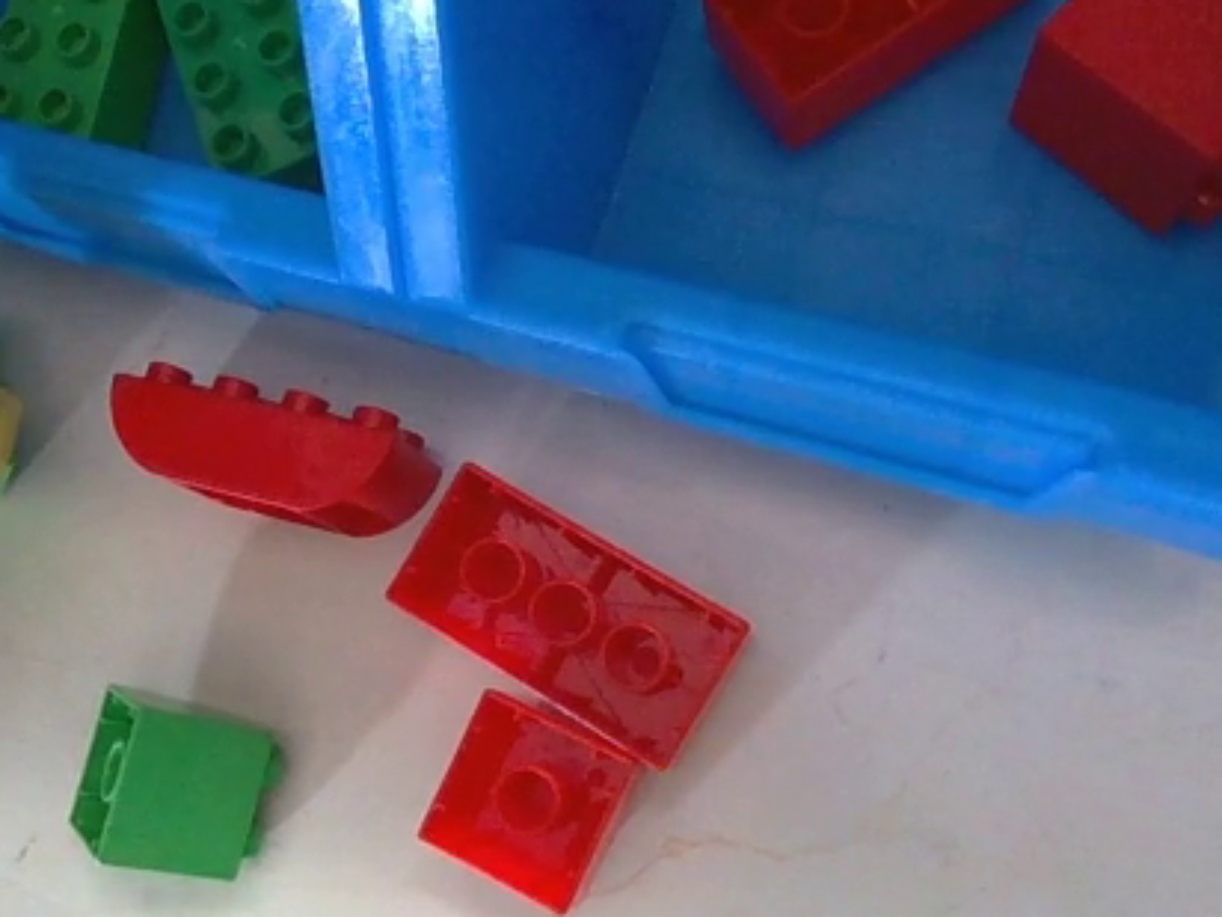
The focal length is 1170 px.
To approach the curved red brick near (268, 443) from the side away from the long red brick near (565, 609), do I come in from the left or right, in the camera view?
Left.

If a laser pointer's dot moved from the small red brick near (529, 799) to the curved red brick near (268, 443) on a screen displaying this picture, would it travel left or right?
Left.

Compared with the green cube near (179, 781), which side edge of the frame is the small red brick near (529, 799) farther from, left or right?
Left.

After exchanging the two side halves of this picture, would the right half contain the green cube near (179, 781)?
Yes.

